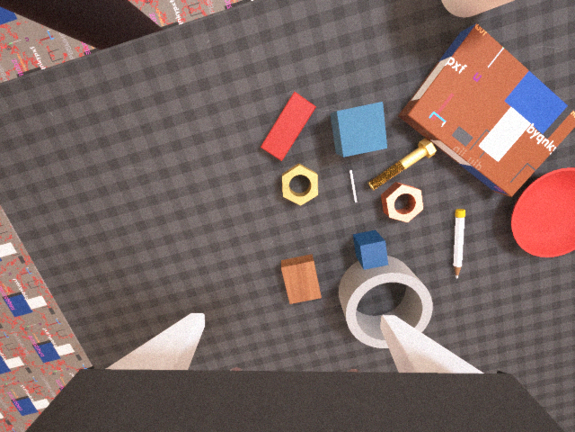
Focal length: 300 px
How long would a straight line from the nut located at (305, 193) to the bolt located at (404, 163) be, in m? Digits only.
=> 0.112
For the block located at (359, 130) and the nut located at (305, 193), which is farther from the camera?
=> nut
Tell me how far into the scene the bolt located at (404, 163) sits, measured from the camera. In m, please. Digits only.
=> 0.325
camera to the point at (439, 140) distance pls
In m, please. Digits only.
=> 0.308
